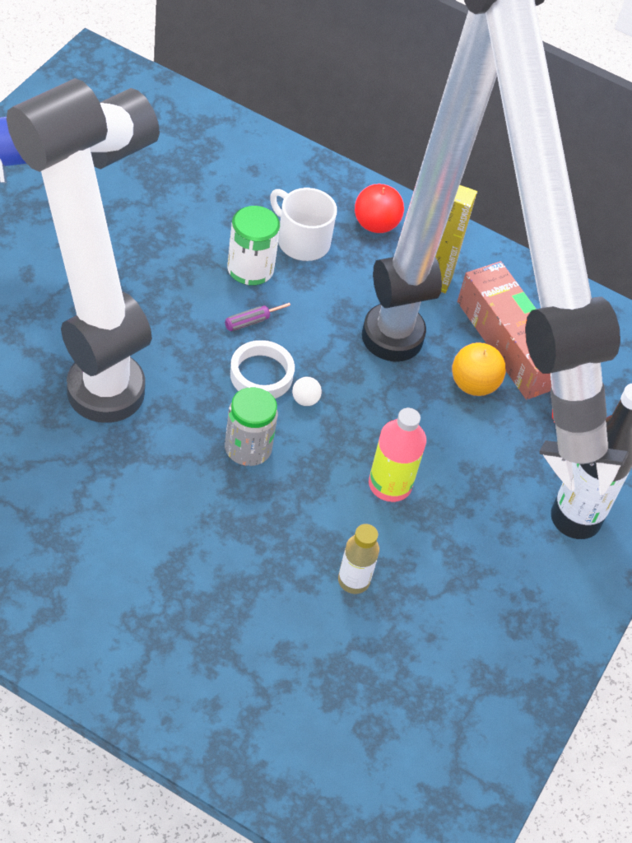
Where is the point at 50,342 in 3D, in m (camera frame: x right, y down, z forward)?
(-0.398, -0.118, 2.259)

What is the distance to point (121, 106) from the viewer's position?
2.146m

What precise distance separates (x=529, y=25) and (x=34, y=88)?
44.81 inches

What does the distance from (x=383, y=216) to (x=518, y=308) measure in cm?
27.5

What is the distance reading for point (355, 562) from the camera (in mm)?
2003

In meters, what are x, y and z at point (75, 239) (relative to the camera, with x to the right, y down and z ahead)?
(-0.315, -0.237, 1.967)

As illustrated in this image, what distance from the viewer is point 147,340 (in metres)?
2.106

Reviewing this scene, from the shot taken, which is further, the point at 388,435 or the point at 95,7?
the point at 95,7

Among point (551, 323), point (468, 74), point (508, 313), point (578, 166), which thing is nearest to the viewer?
point (551, 323)

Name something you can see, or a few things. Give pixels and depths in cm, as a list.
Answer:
- bottle (586, 500): 208.5 cm

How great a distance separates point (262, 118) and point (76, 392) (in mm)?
694

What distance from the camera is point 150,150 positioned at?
8.270 ft

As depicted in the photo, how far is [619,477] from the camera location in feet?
6.694

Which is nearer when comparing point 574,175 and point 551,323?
point 551,323

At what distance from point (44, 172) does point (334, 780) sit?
856mm

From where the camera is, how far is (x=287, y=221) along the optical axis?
2.367m

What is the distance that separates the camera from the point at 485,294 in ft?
7.621

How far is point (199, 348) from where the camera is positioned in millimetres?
2286
